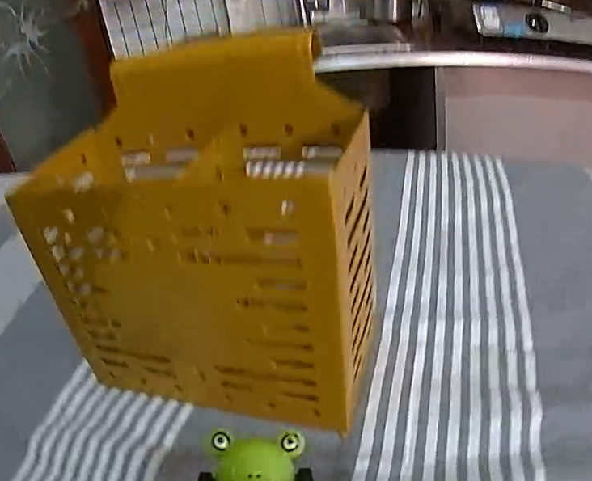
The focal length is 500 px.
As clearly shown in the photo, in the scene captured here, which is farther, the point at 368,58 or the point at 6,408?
the point at 368,58

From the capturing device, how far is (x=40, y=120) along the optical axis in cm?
154.5

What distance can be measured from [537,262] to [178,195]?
25.0 cm

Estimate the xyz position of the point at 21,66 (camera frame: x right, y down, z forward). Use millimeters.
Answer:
(-885, -639, 1432)

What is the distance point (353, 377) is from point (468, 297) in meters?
0.11

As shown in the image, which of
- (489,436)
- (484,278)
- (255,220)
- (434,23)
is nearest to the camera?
(255,220)

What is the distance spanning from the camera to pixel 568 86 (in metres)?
0.98

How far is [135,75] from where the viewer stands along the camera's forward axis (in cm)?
23.4

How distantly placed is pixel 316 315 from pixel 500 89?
97.4 centimetres

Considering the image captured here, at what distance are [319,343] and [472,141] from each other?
967mm

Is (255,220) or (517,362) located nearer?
(255,220)

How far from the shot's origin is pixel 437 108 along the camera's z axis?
38.62 inches

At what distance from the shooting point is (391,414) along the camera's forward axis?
228mm

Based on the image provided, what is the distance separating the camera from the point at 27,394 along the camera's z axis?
0.863 ft

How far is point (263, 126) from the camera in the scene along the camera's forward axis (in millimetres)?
235

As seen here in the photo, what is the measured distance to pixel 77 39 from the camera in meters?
1.40

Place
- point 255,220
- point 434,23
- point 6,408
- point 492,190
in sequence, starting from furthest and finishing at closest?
point 434,23, point 492,190, point 6,408, point 255,220

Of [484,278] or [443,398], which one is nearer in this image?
[443,398]

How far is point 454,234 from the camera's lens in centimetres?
35.2

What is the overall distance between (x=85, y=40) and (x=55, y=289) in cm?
145.2

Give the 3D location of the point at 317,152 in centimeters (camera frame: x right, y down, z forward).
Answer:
(1.0, -4.2, 23.5)

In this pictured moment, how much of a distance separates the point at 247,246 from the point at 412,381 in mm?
121

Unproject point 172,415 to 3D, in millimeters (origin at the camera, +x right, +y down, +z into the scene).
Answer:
(-64, 90, 241)
